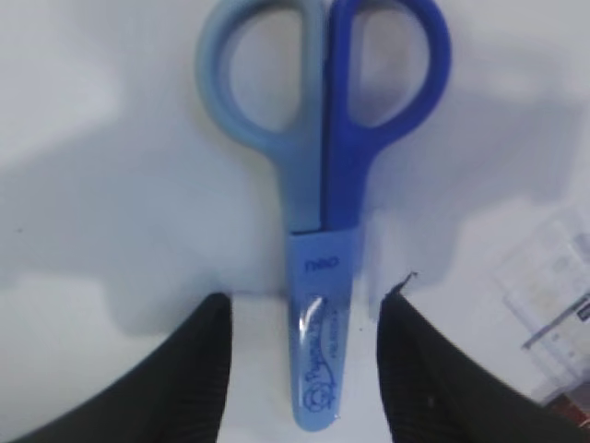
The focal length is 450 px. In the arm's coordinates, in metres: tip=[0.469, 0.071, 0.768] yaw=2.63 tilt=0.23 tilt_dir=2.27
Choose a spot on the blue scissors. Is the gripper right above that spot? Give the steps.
Blue scissors: at (323, 185)
Going straight down, the gripper lands at: (303, 326)
Gap right in the image ≈ 0.004 m
Gap up in the image ≈ 0.039 m
Image right, in the arm's axes = (cos(yaw), sin(yaw)) = (cos(2.63), sin(2.63)) = (-0.872, 0.490)
Image up, in the arm's axes = (-sin(yaw), cos(yaw)) = (-0.490, -0.872)
Move = gap right × image right + gap up × image up = 0.004 × (-0.872, 0.490) + 0.039 × (-0.490, -0.872) = (-0.023, -0.032) m
Target = tip + move = (0.469, 0.071) + (-0.023, -0.032) = (0.446, 0.039) m
Distance to move = √((-0.023)² + (-0.032)²) = 0.039 m
Lined up (within 0.02 m)? 0.039 ≥ 0.02, so no
